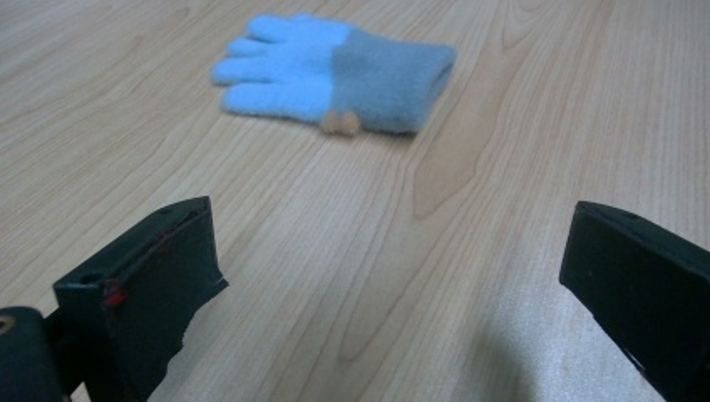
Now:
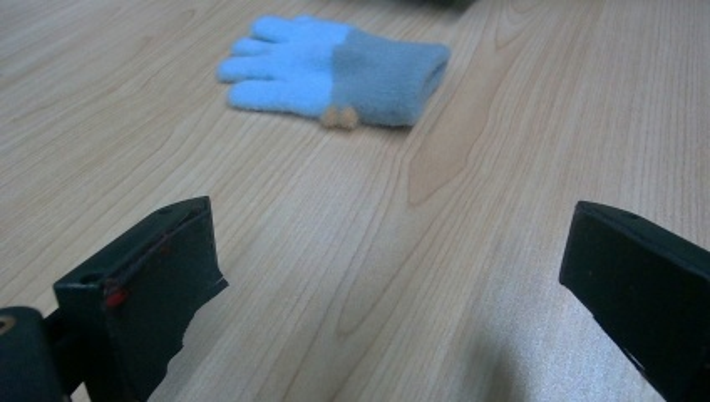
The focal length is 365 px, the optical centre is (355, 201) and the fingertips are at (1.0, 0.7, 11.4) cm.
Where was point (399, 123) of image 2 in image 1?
[403, 129]
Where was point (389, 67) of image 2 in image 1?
[392, 70]
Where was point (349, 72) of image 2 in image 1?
[350, 75]
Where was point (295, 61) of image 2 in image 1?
[293, 62]
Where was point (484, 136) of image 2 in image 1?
[493, 143]
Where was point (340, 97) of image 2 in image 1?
[341, 102]
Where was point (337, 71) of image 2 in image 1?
[337, 73]
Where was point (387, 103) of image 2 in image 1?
[391, 108]
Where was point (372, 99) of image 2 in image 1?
[375, 104]
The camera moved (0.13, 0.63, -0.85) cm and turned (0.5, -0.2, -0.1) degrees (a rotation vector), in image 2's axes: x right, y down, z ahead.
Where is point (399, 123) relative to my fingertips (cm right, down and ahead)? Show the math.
In image 1: (403, 129)
Lens distortion: small
With the camera's turn undone = (403, 129) rotated by (-0.5, 0.2, 0.1) degrees = (404, 132)
Parallax in y = 132 − 123 = 9 px, too small to triangulate
Depth by eye ≈ 17.0 cm
Right of the camera = (x − centre x) × depth ÷ focal length = (399 − 355) × 17.0 ÷ 365 = 2.0 cm
Down from the camera = (y − centre y) × depth ÷ focal length = (123 − 201) × 17.0 ÷ 365 = -3.6 cm
From the fingertips = (right, down, depth) − fingertips = (2.0, -3.6, 17.0) − (1.0, 0.7, 11.4) = (1.0, -4.3, 5.6) cm
Would closing now pinch that exact spot? no
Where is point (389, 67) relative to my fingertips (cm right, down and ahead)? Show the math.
In image 1: (392, 70)
Lens distortion: small
With the camera's turn undone = (392, 70) rotated by (-0.5, 0.2, 0.1) degrees = (393, 74)
Parallax in y = 74 − 67 = 7 px, too small to triangulate
Depth by eye ≈ 18.1 cm
Right of the camera = (x − centre x) × depth ÷ focal length = (389 − 355) × 18.1 ÷ 365 = 1.7 cm
Down from the camera = (y − centre y) × depth ÷ focal length = (67 − 201) × 18.1 ÷ 365 = -6.6 cm
From the fingertips = (right, down, depth) − fingertips = (1.7, -6.6, 18.1) − (1.0, 0.7, 11.4) = (0.7, -7.3, 6.7) cm
Would closing now pinch that exact spot? no
